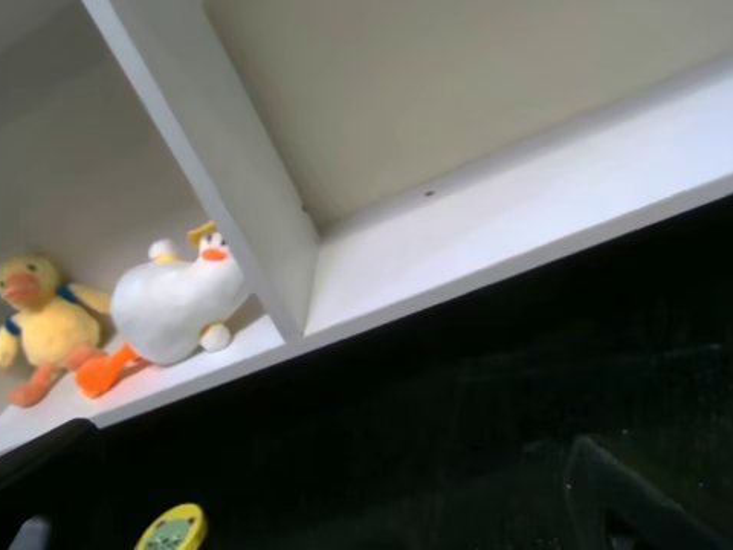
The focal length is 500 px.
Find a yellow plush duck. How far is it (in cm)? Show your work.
Location: (54, 326)
Edge pixels: (46, 393), (53, 265)
Size in pixels = sqrt((53 - 46)^2 + (393 - 265)^2) = 128 px
Actual size: about 11.7 cm
Distance = focal length * actual size / size in pixels = 500 * 11.7 / 128 = 45.7 cm
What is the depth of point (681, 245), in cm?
37.7
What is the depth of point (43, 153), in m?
0.434
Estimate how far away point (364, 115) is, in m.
0.454
